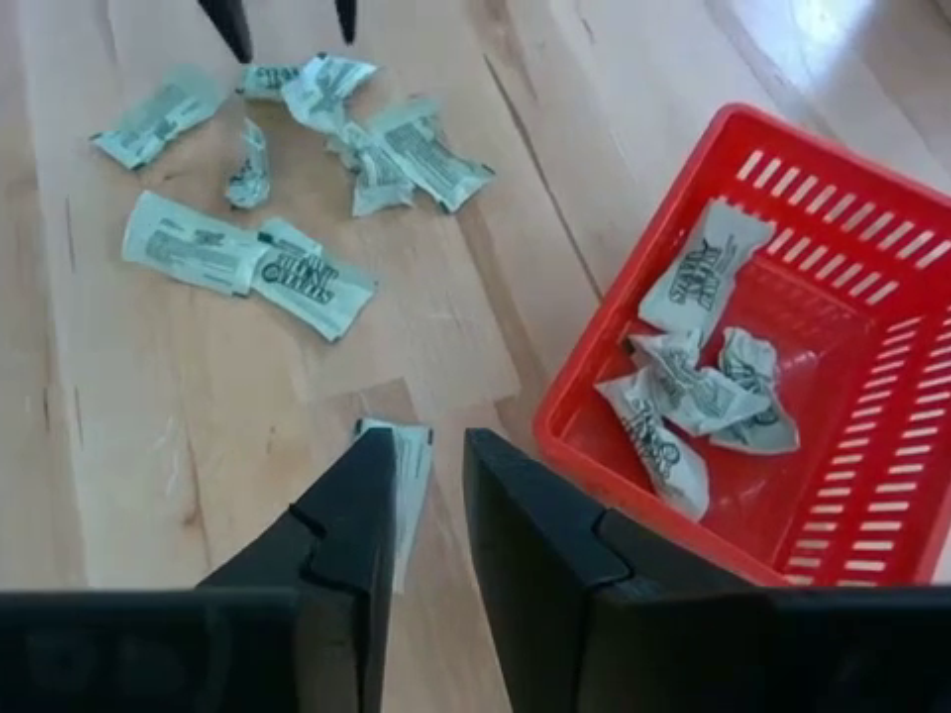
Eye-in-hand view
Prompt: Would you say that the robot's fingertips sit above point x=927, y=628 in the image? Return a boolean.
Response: true

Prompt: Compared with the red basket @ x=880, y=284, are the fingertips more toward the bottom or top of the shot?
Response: bottom

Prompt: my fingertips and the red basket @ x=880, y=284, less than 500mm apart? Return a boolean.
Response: true

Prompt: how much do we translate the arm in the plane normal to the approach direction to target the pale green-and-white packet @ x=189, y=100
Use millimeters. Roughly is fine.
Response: 104mm left and 61mm up

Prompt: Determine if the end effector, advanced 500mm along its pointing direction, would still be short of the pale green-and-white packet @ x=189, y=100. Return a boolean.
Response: false

